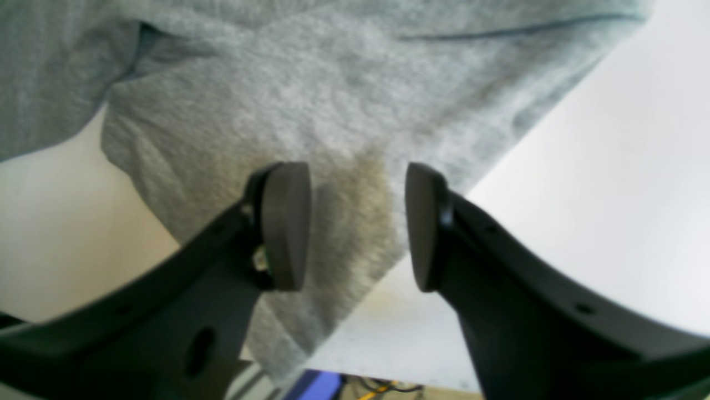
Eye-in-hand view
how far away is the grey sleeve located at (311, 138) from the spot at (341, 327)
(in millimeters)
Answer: Roughly 92 millimetres
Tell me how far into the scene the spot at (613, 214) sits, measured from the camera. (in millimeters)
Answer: Roughly 112 millimetres
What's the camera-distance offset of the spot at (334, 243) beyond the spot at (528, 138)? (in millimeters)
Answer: Roughly 25 millimetres
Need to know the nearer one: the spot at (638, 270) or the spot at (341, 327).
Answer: The spot at (638, 270)
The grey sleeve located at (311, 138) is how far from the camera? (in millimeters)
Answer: Roughly 146 millimetres
